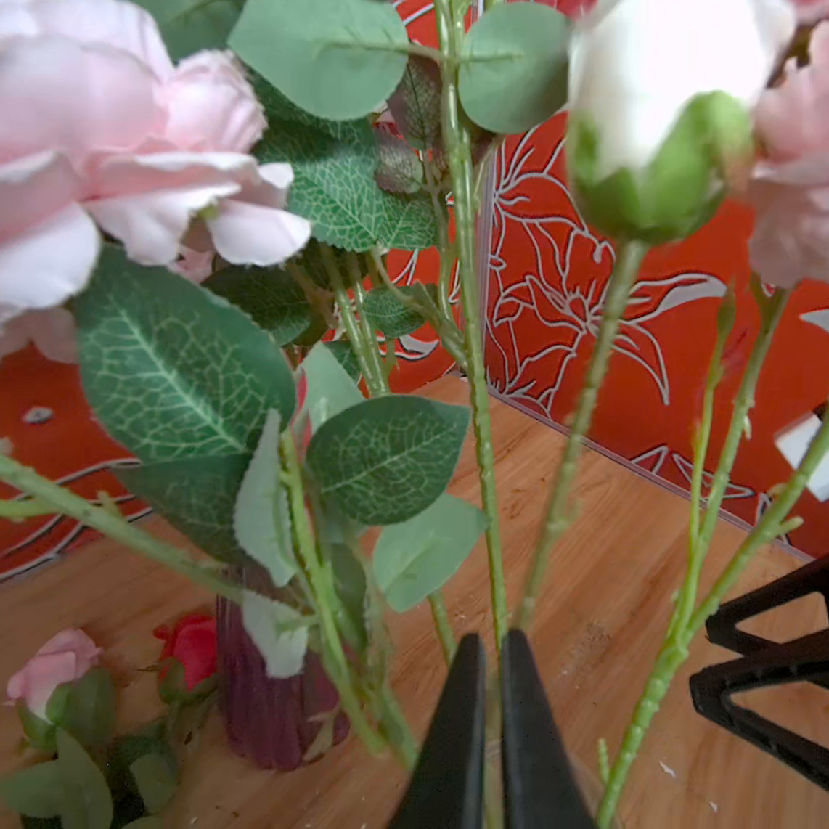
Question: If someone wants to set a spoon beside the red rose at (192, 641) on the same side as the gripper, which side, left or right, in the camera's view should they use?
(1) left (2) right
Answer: (2)

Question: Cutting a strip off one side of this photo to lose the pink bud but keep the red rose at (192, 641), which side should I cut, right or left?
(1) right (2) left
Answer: (2)

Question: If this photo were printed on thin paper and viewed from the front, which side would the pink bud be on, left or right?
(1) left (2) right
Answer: (1)

